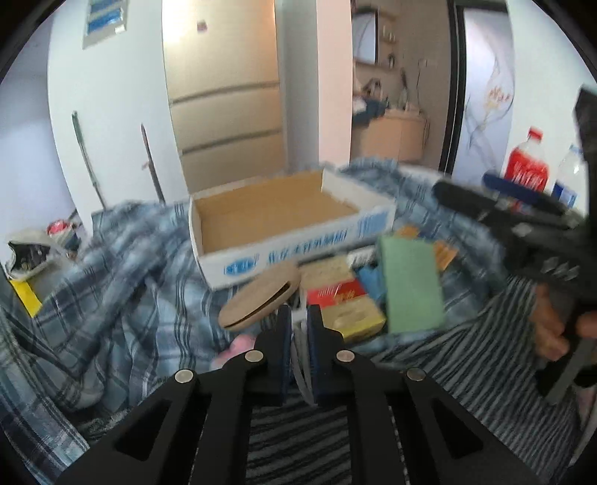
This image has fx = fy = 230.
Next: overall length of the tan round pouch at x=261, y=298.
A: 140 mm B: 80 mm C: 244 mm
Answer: B
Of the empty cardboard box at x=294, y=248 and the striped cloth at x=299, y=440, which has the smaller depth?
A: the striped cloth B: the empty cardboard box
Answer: A
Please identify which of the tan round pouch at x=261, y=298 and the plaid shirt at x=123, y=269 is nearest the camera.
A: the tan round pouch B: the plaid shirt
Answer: A
